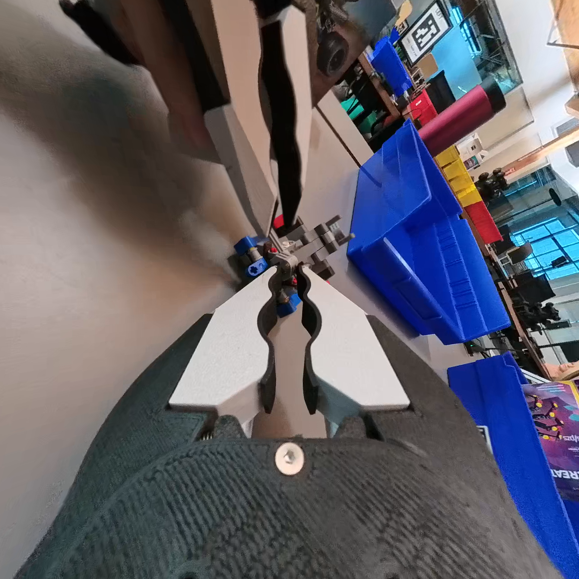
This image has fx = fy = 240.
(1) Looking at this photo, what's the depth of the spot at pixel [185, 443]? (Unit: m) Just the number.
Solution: 0.055
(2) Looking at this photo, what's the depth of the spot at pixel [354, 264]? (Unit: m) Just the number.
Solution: 0.301
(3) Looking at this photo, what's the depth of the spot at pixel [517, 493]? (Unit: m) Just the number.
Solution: 0.297
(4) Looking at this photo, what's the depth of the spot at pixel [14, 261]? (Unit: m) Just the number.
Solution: 0.094
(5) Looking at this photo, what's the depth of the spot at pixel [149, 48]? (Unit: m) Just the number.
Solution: 0.093
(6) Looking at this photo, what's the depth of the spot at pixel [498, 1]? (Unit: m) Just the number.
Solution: 4.130
